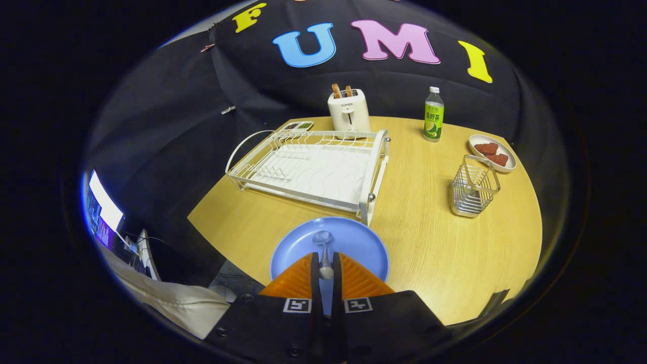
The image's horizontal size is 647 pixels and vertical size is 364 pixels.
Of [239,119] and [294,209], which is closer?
[294,209]

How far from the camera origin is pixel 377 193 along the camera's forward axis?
326 mm

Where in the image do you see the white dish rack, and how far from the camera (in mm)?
(314, 167), 452 mm

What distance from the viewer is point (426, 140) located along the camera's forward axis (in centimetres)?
45.5

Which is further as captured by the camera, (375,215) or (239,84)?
(239,84)

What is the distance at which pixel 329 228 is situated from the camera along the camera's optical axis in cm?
28.0

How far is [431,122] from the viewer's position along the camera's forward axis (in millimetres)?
394

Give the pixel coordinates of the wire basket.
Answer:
(473, 191)

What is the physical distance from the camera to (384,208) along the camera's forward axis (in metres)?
0.322

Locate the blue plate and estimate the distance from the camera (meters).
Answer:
[303, 242], 0.273 meters

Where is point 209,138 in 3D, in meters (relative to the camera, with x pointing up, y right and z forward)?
(0.307, -0.638, 0.681)

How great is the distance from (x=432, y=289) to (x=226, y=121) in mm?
1121

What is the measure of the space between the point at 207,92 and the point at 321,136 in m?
0.748

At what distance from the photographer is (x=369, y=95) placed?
63.2cm

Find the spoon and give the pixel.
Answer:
(323, 253)

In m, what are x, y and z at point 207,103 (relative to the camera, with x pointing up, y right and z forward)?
(0.535, -0.659, 0.601)

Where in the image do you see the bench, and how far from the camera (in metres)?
(430, 242), 0.239 metres

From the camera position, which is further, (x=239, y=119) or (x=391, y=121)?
(x=239, y=119)

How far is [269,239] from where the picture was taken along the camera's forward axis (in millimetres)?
326

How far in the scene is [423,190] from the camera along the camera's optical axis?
325mm

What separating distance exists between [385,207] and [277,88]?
86.4 centimetres

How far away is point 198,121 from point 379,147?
0.900 m
